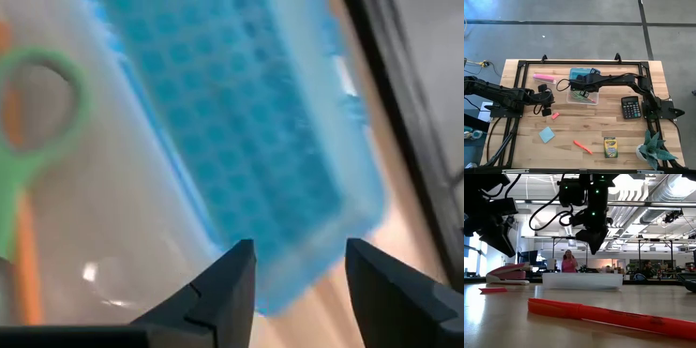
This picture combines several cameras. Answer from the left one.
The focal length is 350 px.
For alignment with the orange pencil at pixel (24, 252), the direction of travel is left.
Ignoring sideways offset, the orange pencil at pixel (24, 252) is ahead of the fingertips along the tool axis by 4 centimetres.
